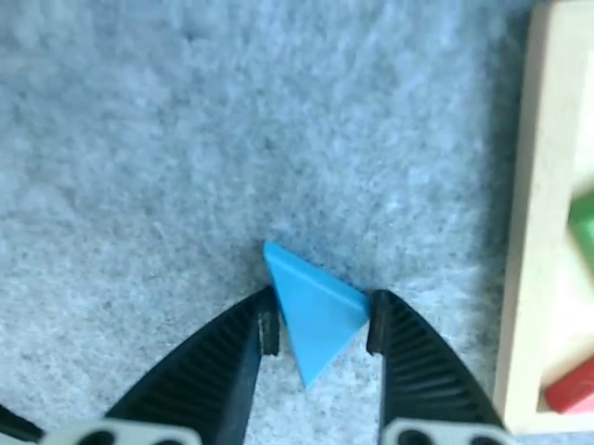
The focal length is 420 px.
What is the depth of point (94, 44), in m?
0.09
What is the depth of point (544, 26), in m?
0.08
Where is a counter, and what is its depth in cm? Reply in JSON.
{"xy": [140, 139], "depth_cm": 10.1}
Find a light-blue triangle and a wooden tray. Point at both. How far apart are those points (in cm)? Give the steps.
Light-blue triangle: pixel (311, 307), depth ≈ 11.1 cm
Wooden tray: pixel (522, 233), depth ≈ 10.0 cm
Offset in the image plane ≈ 5.4 cm
Depth offset = 11.1 - 10.0 = 1.1 cm
Distance = √(offset in the image plane² + depth offset²) = √(5.4² + 1.1²) = 5.5 cm
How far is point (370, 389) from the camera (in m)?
0.13
